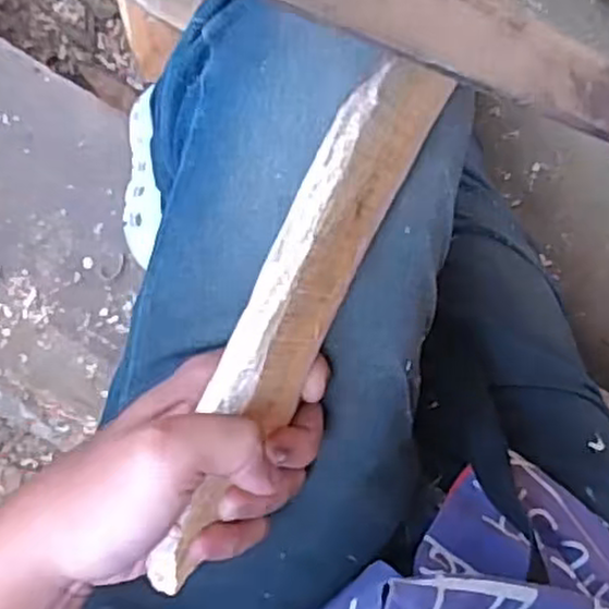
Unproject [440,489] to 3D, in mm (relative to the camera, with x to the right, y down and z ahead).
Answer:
(77, 103, 418)

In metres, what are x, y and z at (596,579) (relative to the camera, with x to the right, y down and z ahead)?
(0.165, 0.155, 0.410)

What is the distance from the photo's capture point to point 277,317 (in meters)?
0.265

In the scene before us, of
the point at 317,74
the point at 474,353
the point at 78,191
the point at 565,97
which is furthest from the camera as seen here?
the point at 78,191

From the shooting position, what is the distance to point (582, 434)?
19.04 inches

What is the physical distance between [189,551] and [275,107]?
0.174m

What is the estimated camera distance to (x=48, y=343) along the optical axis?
0.774 meters

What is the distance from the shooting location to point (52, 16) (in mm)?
946

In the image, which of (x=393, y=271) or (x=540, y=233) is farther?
(x=540, y=233)

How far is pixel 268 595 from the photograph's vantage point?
0.349m

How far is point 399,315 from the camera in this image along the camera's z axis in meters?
0.334

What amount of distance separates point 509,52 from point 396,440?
0.194m

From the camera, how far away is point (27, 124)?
2.556ft

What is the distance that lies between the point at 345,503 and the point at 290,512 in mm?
28

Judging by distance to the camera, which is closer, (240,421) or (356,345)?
(240,421)

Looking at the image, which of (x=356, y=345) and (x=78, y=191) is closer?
(x=356, y=345)

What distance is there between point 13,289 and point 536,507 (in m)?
0.560

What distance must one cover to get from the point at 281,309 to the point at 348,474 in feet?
0.377

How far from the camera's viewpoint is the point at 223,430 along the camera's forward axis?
0.256 meters

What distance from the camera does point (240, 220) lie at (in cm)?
31.6

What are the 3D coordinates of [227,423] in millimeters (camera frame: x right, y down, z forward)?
(-25, 40, 258)

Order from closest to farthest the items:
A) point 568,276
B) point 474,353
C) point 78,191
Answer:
point 474,353, point 78,191, point 568,276

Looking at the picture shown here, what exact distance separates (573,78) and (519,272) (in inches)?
11.50
